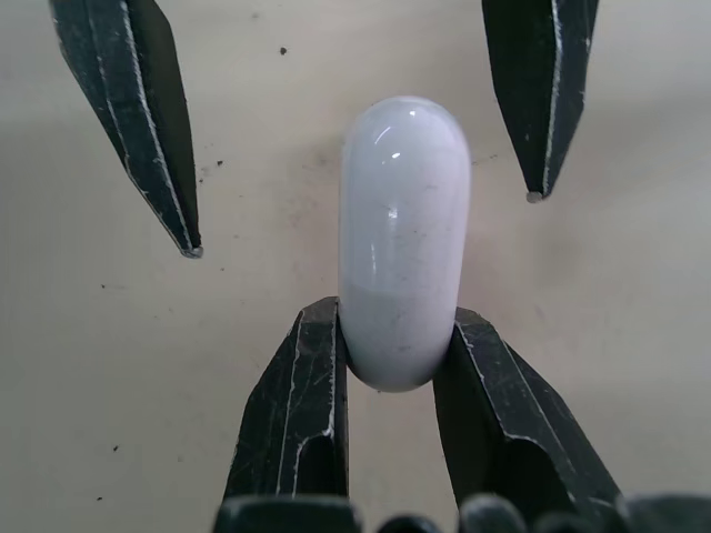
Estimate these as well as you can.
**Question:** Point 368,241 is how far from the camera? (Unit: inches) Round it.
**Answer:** About 3 inches.

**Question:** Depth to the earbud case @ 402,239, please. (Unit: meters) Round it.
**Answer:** About 0.07 meters.

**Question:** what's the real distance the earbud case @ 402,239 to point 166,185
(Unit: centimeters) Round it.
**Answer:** About 5 centimeters.

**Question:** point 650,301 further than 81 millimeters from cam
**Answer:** Yes.

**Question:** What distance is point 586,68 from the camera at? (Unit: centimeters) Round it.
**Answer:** About 8 centimeters.

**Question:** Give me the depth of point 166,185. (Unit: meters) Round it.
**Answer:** About 0.08 meters.

